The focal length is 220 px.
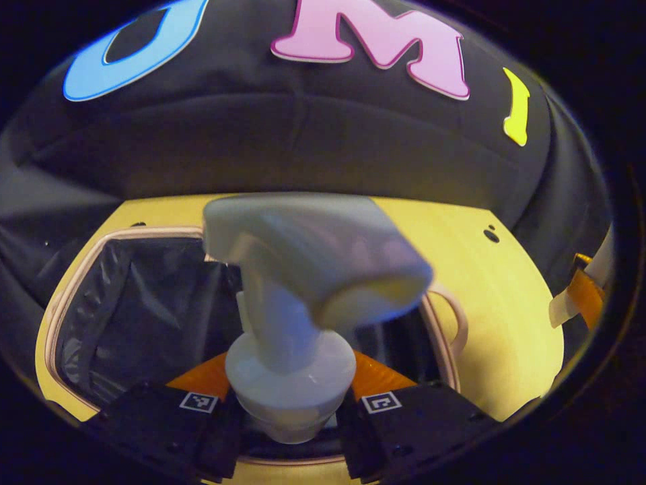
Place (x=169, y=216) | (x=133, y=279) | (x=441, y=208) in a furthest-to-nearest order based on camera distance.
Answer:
(x=441, y=208), (x=169, y=216), (x=133, y=279)

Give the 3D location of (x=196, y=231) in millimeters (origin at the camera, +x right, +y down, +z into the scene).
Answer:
(-172, -18, 261)

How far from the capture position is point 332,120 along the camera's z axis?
30.7 centimetres

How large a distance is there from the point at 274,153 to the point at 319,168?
0.09 metres

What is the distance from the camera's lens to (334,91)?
0.838ft

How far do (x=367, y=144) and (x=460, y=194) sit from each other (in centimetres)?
33.2

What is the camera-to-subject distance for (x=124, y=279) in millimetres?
188

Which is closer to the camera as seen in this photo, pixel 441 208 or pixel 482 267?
pixel 482 267

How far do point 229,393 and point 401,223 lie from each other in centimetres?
45.6

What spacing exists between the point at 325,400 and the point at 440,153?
49.2 centimetres

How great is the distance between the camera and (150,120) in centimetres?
21.8

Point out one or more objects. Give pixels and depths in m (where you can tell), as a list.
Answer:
- open suitcase (131, 317): 0.153 m
- table (501, 297)
- white pump bottle (293, 317)

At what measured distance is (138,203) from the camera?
0.40 meters

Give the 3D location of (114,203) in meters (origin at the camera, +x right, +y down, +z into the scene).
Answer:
(-0.556, -0.128, 0.375)

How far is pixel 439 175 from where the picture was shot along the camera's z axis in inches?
17.13

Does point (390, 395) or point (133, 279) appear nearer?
point (390, 395)

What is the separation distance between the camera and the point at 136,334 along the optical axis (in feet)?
0.46

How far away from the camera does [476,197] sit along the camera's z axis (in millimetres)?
511
